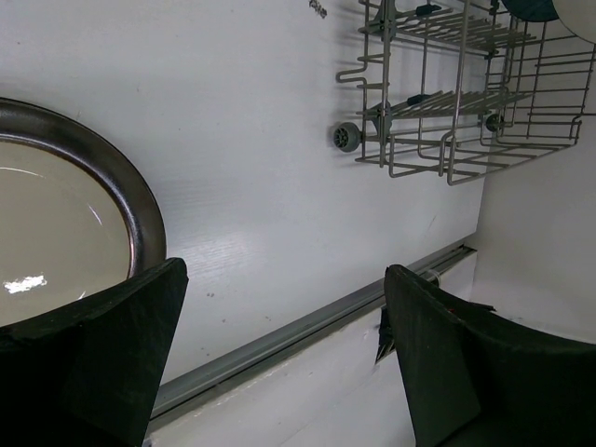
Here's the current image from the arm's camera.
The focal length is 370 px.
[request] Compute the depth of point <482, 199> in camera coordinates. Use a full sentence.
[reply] Seen from the camera, point <482, 199> lies at a depth of 0.857 m.
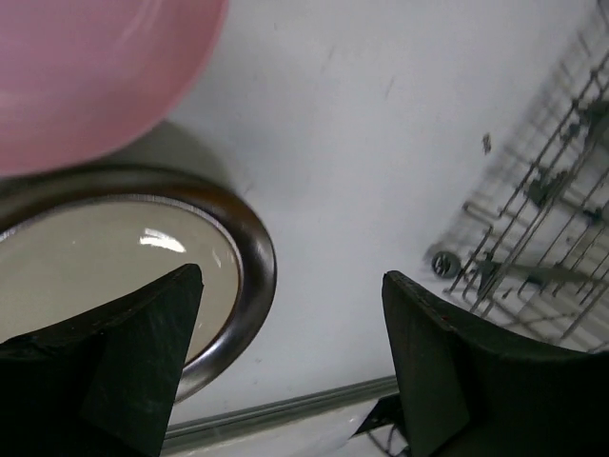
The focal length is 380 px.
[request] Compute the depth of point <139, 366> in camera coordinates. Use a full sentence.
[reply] Seen from the camera, point <139, 366> lies at a depth of 0.096 m.
